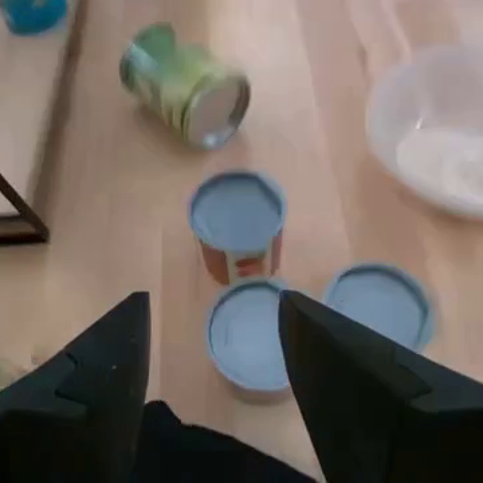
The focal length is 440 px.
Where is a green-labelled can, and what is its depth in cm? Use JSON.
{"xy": [191, 89], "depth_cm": 33.2}
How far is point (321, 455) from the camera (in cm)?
8.4
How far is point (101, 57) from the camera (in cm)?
46.7
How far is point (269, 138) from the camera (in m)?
0.379
